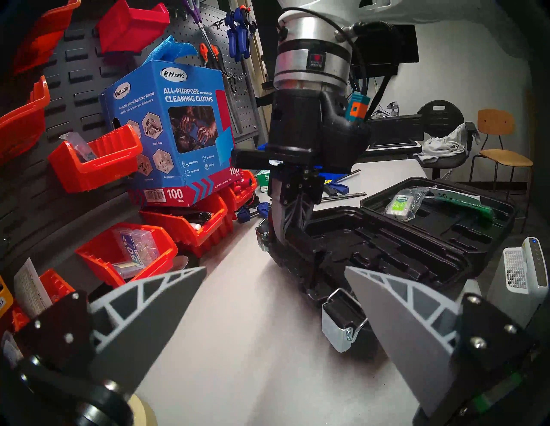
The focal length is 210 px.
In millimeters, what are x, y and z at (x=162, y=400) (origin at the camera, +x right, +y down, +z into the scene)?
(-144, 238, 215)

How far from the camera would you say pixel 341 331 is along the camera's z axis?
0.175 m

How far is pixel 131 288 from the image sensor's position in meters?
0.070

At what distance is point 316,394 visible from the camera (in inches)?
7.91

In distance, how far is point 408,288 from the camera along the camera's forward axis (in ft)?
0.238

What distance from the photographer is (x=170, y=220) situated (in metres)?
0.376

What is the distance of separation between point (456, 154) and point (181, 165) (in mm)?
1929

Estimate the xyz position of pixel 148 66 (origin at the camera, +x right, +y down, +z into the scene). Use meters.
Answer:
(-0.190, -0.222, 0.268)

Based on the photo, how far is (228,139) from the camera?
443 millimetres

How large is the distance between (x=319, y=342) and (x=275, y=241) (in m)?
0.143

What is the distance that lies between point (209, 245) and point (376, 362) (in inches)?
16.83

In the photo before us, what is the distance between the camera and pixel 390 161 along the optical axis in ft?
2.677

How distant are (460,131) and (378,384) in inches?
78.23

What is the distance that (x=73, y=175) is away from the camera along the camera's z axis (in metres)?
0.233

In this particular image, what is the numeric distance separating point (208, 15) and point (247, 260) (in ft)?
2.766

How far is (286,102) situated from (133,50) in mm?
474

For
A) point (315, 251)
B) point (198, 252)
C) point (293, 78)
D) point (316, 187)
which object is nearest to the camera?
point (293, 78)

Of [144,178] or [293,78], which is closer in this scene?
[293,78]

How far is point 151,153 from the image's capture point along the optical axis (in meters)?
0.336

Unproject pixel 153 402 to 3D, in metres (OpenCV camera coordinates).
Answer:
(-0.156, 0.243, 0.212)

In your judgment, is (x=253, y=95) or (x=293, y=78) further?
(x=253, y=95)

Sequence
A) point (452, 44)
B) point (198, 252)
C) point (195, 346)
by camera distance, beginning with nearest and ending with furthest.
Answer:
point (195, 346) < point (198, 252) < point (452, 44)

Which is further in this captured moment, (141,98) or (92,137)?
(92,137)
